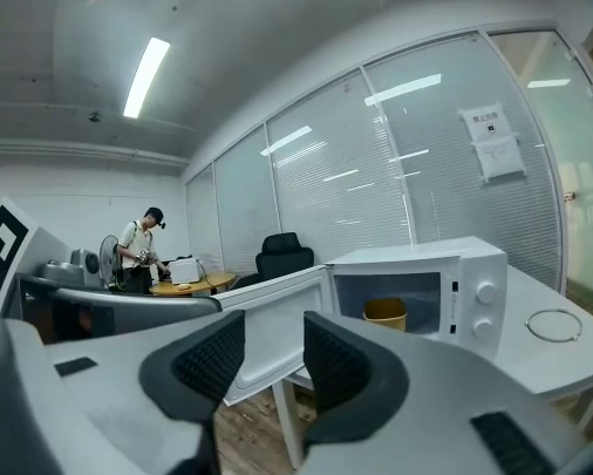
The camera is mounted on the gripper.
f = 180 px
Say whether the surface at (216, 185) sits closer to the lens than the surface at (381, 209) does.
No.
Find the distance between the surface at (217, 216) and the camera. (Unit: feet)
7.2 ft.
Is the surface at (297, 286) further away from the camera than the surface at (135, 311)?
Yes.
The surface at (291, 157) is how far from the camera? (Unit: feet)
4.9 ft.
